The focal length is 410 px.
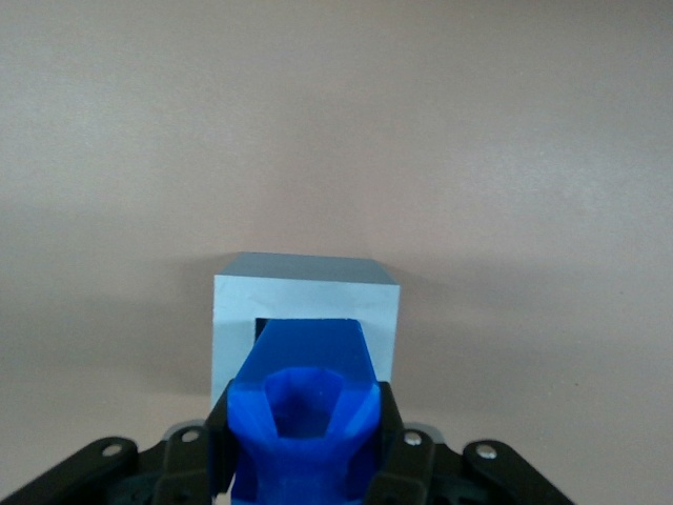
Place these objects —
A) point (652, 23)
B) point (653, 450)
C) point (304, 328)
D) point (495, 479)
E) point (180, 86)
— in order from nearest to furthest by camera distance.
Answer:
point (495, 479) < point (304, 328) < point (180, 86) < point (652, 23) < point (653, 450)

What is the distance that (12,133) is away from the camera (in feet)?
0.81

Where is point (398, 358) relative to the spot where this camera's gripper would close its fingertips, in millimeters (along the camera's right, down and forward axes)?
(50, 22, 136)

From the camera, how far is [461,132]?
0.27 m

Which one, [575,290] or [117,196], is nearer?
[117,196]

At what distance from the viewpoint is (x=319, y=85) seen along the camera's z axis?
25.9 cm

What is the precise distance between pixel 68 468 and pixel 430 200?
0.24 metres

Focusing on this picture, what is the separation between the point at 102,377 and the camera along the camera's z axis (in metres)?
0.27

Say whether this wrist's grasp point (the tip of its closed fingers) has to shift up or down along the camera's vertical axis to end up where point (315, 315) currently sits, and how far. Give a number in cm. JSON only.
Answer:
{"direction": "up", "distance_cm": 2.3}

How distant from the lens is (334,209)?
0.891 feet

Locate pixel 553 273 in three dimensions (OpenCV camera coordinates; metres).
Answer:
(0.154, 0.014, 0.292)

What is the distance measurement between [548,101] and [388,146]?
0.376ft

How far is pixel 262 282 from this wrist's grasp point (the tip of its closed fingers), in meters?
0.06

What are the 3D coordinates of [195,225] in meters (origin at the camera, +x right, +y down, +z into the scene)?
(-0.096, -0.018, 0.265)

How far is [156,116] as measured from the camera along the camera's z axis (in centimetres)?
25.3

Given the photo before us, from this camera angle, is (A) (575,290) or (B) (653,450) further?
(B) (653,450)

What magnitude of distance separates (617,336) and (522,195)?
0.14 m

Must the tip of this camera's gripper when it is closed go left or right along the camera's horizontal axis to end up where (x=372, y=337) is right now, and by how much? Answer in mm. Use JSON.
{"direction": "right", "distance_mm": 26}

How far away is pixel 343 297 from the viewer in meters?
0.20

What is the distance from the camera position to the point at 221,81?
0.833ft

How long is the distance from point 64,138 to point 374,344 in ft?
0.75

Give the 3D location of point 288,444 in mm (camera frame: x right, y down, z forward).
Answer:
(-15, 55, 116)

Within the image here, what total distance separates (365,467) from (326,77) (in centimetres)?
22.5

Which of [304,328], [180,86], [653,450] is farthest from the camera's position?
[653,450]

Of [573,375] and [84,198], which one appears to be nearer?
[84,198]

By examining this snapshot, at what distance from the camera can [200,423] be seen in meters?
0.12

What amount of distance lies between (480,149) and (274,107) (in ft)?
0.46
